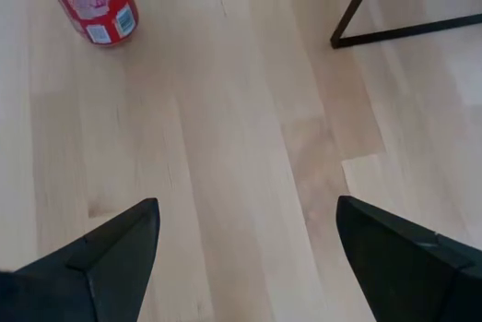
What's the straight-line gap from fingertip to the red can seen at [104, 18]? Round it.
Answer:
About 25 cm straight-line.
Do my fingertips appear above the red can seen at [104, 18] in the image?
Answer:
No.
